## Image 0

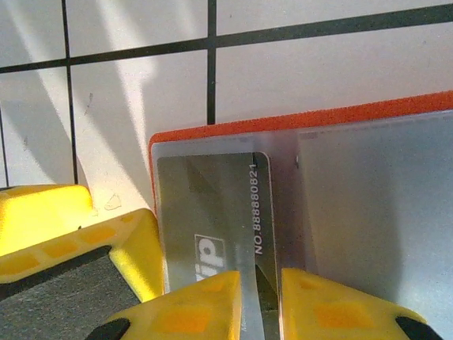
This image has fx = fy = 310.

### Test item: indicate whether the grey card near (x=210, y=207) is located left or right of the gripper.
Left.

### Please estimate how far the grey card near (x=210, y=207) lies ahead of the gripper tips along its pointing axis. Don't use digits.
Two centimetres.

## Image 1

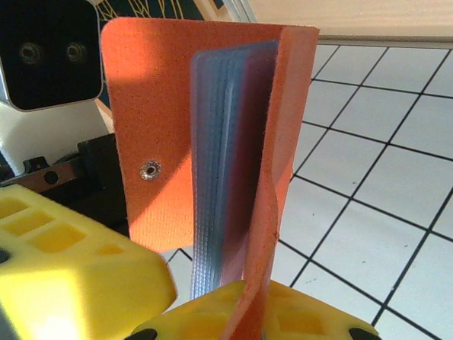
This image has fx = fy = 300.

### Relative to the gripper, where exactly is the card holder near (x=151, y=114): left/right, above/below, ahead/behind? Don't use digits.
Left: three centimetres, up: five centimetres and forward: four centimetres.

